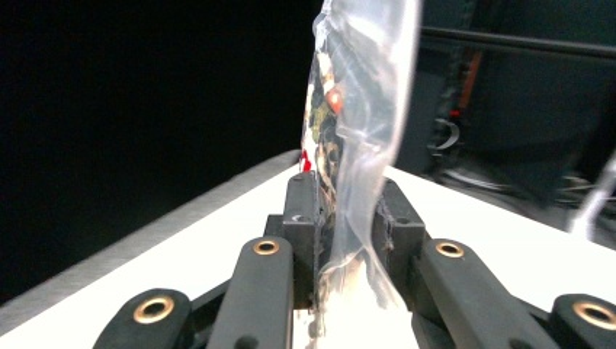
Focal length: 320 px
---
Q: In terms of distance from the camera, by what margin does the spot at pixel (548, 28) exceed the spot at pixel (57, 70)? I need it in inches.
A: Estimated 16.5 in.
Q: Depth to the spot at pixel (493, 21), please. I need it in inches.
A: 50.0 in, roughly.
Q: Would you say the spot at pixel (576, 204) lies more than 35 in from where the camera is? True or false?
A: true
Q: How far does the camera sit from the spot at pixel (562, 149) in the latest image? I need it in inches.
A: I'd say 46.6 in.
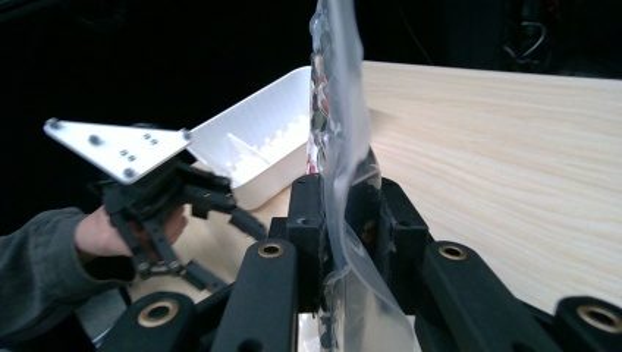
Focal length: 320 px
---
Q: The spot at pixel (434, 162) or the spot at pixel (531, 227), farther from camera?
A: It's the spot at pixel (434, 162).
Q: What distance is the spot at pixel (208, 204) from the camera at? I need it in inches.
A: The camera is 11.4 in from the spot at pixel (208, 204).
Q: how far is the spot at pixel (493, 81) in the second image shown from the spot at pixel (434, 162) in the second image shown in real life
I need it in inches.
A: It comes to 7.6 in.
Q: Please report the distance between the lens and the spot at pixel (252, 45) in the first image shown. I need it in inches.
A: It's 41.1 in away.
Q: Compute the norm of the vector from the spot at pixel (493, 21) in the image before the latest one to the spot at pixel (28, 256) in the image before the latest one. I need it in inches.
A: The distance is about 68.2 in.
